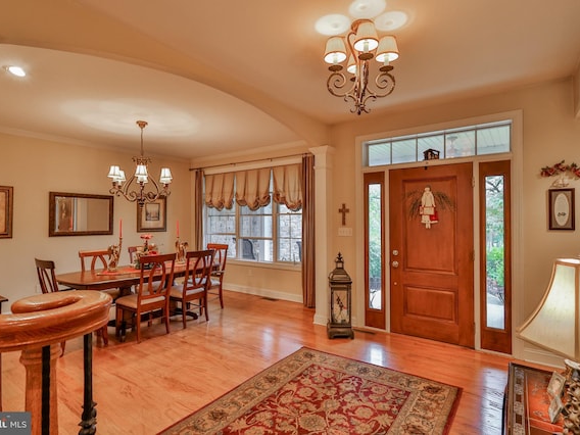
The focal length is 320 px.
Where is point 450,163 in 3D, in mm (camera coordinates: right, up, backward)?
(1804, 601, -3598)

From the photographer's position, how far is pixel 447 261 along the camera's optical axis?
3.63 metres

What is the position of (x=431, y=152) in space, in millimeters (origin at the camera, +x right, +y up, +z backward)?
(1643, 753, -3726)

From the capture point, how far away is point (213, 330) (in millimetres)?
4037

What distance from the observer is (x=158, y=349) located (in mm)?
3439

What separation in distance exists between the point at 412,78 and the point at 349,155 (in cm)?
141

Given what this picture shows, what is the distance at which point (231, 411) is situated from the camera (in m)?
2.34

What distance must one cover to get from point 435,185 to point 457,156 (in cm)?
39

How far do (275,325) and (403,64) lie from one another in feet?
11.0

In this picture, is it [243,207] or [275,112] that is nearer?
[275,112]

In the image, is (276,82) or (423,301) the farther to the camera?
(423,301)

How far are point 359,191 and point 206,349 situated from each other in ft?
8.67

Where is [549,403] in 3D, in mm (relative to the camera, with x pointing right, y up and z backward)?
(1217, -874, -1507)

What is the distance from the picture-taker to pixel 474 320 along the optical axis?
349cm

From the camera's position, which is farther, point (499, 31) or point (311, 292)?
point (311, 292)

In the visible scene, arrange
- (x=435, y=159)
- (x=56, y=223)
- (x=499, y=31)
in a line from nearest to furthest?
(x=499, y=31) → (x=435, y=159) → (x=56, y=223)

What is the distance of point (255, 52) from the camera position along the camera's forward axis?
2570 millimetres

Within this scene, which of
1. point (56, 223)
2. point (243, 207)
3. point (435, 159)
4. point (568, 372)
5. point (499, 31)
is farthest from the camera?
point (243, 207)

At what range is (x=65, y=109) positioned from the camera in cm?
374

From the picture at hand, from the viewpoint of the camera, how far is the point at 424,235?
12.3 feet

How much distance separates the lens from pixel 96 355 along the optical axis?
3273 millimetres

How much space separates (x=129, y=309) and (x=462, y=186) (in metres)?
4.02

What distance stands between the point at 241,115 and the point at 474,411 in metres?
3.74
